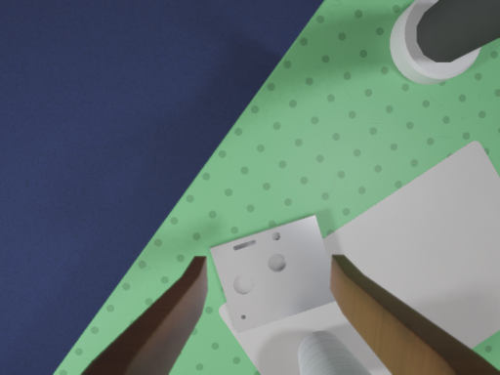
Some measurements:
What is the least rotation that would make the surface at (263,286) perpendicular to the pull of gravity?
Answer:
0°.
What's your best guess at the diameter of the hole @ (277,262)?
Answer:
2 cm.
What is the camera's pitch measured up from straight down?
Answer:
4°.
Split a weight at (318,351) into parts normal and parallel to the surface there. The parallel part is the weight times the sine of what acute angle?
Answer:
82°.
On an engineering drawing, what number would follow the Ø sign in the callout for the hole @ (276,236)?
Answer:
1 cm.
